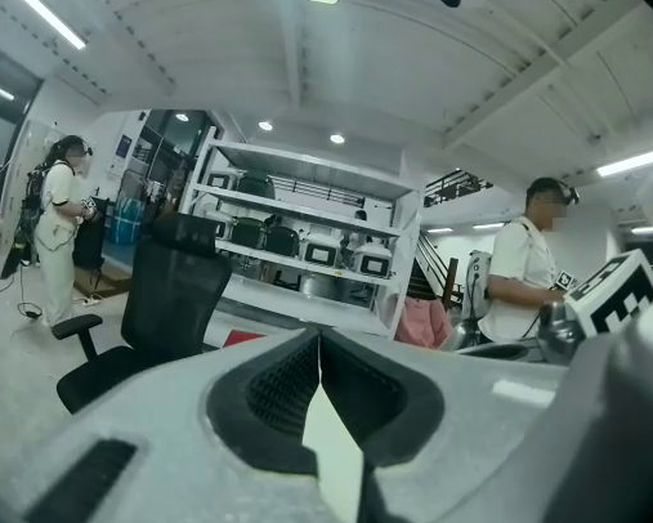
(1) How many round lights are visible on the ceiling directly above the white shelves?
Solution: Two
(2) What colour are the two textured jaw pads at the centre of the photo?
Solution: Black
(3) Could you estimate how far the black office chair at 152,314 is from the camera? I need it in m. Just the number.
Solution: 0.71
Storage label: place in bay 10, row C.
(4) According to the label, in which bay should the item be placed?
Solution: The item should be placed in bay 10.
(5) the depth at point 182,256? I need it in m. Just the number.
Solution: 0.77
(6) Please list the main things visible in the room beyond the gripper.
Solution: People, an office chair, a shelving unit, a patterned box
